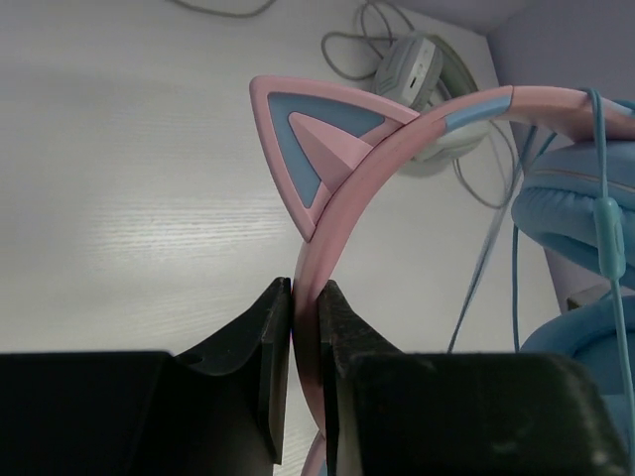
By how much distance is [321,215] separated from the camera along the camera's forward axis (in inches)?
4.79

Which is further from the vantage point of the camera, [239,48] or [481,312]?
[481,312]

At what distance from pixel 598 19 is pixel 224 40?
588 mm

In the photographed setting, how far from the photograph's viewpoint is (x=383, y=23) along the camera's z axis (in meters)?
0.580

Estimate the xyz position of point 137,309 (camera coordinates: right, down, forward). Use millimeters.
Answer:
(-154, 56, 326)

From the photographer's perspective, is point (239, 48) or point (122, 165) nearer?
point (122, 165)

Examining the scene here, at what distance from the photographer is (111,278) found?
320 mm

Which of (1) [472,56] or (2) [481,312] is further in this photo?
(1) [472,56]

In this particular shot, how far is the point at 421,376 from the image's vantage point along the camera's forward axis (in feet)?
0.107

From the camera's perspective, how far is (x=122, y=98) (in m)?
0.354

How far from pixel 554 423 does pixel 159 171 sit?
37.7cm

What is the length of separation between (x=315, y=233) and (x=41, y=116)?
0.316m

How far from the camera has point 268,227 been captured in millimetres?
408

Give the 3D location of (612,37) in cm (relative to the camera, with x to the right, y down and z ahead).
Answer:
(45.1, -31.9, 59.4)

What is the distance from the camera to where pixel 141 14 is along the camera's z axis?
0.379 metres

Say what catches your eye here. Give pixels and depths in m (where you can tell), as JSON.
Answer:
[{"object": "thin blue cable", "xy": [602, 213]}, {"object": "cat ear", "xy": [317, 139], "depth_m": 0.118}, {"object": "pink headband", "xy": [397, 149], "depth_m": 0.118}]

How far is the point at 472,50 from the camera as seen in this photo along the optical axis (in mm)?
708

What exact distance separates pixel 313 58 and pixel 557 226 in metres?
0.428
